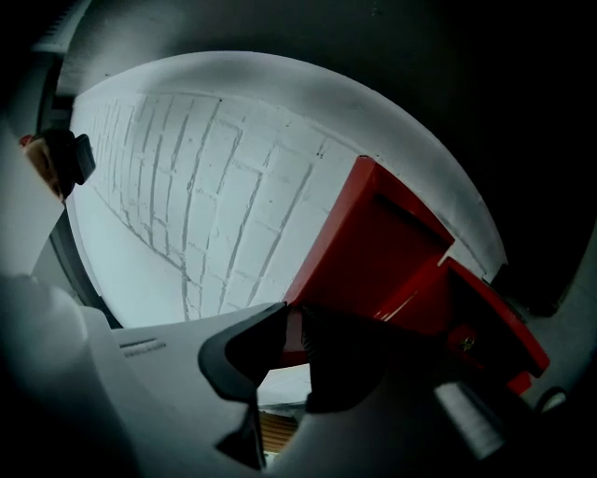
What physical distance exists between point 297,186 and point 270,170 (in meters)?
0.046

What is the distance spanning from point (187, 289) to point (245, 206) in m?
0.314

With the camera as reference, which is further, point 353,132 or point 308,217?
point 308,217

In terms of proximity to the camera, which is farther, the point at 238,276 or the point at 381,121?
the point at 238,276

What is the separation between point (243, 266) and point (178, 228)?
17.1cm

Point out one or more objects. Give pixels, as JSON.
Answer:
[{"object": "red metal fire extinguisher box", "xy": [485, 323]}]

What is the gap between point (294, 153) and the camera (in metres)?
0.185

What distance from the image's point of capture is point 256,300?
29.8 centimetres

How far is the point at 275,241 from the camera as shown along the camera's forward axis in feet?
0.787

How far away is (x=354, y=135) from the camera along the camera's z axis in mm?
159

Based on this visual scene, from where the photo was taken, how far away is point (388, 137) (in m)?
0.147

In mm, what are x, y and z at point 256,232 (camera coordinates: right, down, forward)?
(-71, -7, 238)

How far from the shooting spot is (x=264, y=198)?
0.704 ft

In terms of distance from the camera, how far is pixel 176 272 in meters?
0.302

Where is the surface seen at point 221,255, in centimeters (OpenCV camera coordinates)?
(-15.5, 3.8, 26.4)

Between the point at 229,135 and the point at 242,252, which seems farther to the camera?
the point at 242,252

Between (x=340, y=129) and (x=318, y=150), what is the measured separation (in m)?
0.043

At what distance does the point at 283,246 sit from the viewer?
242 millimetres
